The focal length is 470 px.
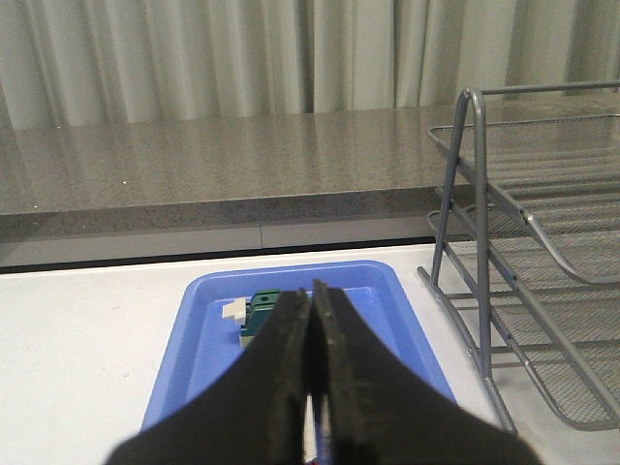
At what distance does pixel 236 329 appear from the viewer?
557 mm

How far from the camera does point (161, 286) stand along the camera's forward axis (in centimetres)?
66.3

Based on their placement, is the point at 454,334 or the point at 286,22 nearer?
the point at 454,334

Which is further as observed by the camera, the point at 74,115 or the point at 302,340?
the point at 74,115

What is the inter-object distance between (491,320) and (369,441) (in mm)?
416

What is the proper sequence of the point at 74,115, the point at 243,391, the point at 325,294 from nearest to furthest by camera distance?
the point at 243,391, the point at 325,294, the point at 74,115

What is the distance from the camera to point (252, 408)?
6.9 centimetres

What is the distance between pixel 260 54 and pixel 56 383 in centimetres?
92.7

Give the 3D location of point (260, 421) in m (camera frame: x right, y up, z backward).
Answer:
(-0.007, -0.029, -0.065)

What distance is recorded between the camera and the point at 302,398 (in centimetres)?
9.1

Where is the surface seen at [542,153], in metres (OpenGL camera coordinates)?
(0.284, 0.071, -0.588)

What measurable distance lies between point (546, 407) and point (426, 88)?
95.3 cm

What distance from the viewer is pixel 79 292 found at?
0.660m

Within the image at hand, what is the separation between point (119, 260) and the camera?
73.4 cm

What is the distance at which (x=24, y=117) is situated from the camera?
1226 millimetres

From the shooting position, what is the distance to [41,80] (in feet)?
4.020

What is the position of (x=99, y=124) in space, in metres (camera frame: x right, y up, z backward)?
(-0.557, 0.228, -1.261)

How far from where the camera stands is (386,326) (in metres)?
0.544

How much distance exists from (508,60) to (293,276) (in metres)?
0.922

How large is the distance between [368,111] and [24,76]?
87.0 centimetres

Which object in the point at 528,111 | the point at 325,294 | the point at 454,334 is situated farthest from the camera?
the point at 528,111

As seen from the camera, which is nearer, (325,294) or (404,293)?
(325,294)

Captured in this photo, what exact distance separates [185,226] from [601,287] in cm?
54.5
